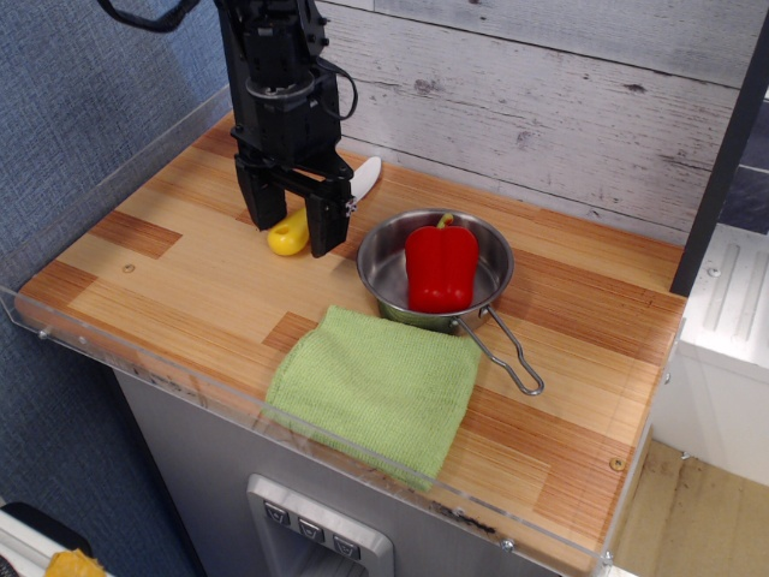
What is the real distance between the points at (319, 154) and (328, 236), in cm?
5.5
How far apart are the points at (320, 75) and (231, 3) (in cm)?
6.6
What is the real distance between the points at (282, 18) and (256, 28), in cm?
1.9
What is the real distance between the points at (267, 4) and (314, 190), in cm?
11.2
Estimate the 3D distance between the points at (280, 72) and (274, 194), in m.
0.106
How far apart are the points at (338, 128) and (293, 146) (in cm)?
4.0
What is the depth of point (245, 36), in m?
0.405
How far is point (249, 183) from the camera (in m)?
0.481
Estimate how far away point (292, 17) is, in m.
0.413
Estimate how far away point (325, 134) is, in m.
0.458
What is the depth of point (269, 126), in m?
0.440
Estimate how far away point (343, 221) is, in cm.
47.6
